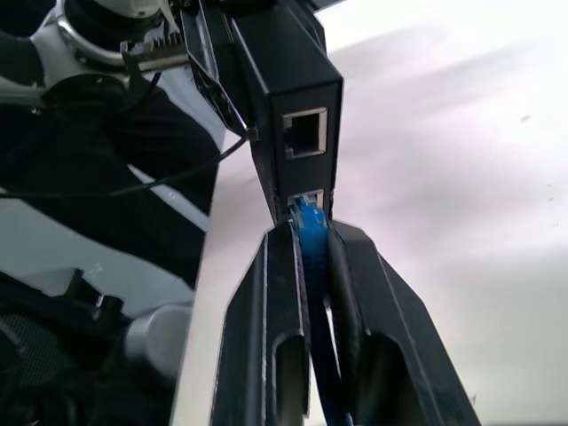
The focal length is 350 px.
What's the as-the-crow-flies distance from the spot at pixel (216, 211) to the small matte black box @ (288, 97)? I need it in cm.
23.1 cm
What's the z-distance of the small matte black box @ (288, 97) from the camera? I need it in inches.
3.3 in
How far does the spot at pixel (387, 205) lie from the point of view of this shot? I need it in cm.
22.2 cm
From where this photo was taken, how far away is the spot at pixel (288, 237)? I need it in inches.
3.2 in
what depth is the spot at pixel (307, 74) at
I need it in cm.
8.7 cm
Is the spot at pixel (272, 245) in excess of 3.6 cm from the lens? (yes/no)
yes
